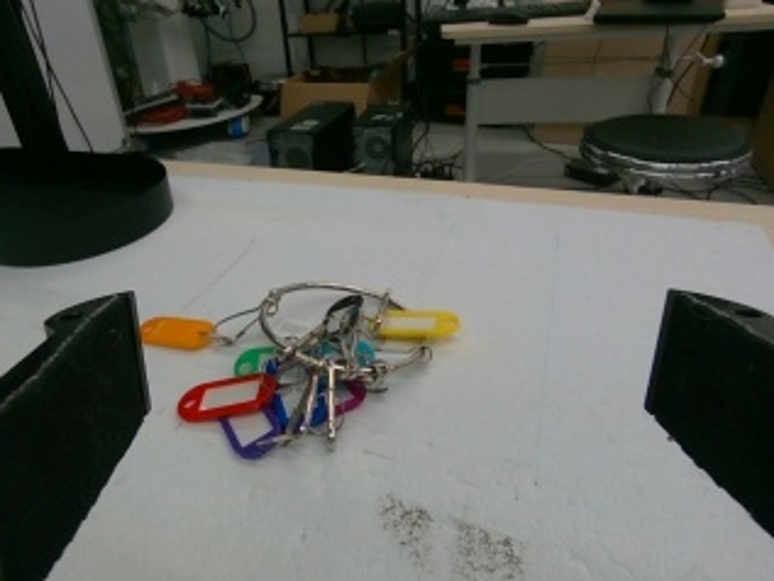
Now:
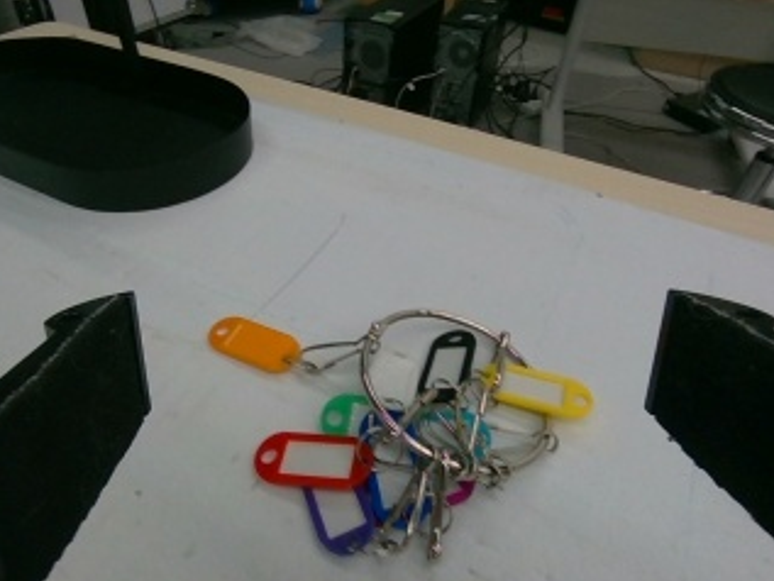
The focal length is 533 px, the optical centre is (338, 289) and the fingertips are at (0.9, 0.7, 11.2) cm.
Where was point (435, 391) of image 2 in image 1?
[329, 334]
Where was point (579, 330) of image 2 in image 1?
[452, 283]
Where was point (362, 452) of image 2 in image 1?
[266, 380]
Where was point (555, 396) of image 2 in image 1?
[429, 324]
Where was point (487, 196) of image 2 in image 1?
[373, 209]
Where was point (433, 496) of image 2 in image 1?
[325, 396]
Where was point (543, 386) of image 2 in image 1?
[419, 320]
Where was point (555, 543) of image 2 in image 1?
[435, 421]
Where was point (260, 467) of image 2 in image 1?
[182, 412]
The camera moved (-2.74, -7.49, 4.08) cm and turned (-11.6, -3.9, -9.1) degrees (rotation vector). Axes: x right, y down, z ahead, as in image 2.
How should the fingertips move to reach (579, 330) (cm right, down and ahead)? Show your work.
In image 1: (452, 283)
Lens distortion: small
With the camera's turn undone = (452, 283) rotated by (11.6, 3.9, 9.1) degrees = (501, 195)
Disparity in y = 195 - 330 = -135 px
Pixels from centre = 195 - 289 = -94 px
Depth = (focal length · move down - pixels from centre · move ahead) / disparity = (533 · (-7.49) - (-94) · 4.08) / (-135) = (-3992.17 - (-383.52)) / (-135) = -3608.65 / (-135) = 26.7 cm
Right of the camera = (x - centre x) · depth / focal length = (579 - 338) · 26.7 / 533 = 12.1 cm
Down from the camera = (y - centre y) · depth / focal length = (330 - 289) · 26.7 / 533 = 2.1 cm
From the fingertips = (right, down, depth) - fingertips = (12.1, 2.1, 26.7) - (0.9, 0.7, 11.2) = (11.2, 1.4, 15.5) cm
Between the fingers? no
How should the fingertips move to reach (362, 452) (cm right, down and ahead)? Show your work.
In image 1: (266, 380)
Lens distortion: small
With the camera's turn undone = (266, 380) rotated by (11.6, 3.9, 9.1) degrees = (299, 262)
Disparity in y = 262 - 452 = -190 px
Pixels from centre = 262 - 289 = -27 px
Depth = (focal length · move down - pixels from centre · move ahead) / disparity = (533 · (-7.49) - (-27) · 4.08) / (-190) = (-3992.17 - (-110.16)) / (-190) = -3882.01 / (-190) = 20.4 cm
Right of the camera = (x - centre x) · depth / focal length = (362 - 338) · 20.4 / 533 = 0.9 cm
Down from the camera = (y - centre y) · depth / focal length = (452 - 289) · 20.4 / 533 = 6.2 cm
From the fingertips = (right, down, depth) - fingertips = (0.9, 6.2, 20.4) - (0.9, 0.7, 11.2) = (0.0, 5.5, 9.2) cm
Between the fingers? no
